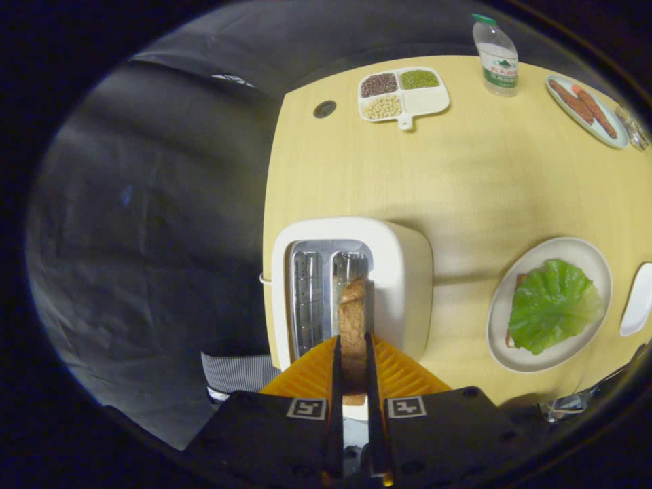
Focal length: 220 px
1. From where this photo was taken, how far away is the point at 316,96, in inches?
16.3
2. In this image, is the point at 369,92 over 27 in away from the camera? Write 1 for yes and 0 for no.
0
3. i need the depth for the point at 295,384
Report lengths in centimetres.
8.3
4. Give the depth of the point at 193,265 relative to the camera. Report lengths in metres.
0.535
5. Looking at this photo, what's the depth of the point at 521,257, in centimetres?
20.4
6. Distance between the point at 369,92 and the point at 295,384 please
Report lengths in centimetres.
47.1
